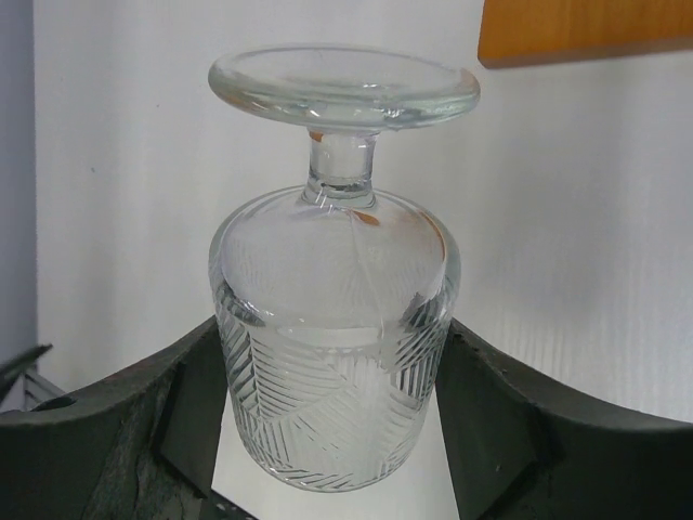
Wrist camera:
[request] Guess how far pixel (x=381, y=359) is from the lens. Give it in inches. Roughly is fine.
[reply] Somewhere near 4 in.
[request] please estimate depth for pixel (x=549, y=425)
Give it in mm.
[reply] About 62 mm.
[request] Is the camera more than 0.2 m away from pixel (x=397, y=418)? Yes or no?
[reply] no
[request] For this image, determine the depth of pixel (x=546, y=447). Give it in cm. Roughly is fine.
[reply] Around 6 cm.
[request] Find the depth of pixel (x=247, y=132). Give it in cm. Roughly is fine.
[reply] Approximately 38 cm.
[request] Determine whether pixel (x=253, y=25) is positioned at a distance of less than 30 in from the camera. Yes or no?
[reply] yes
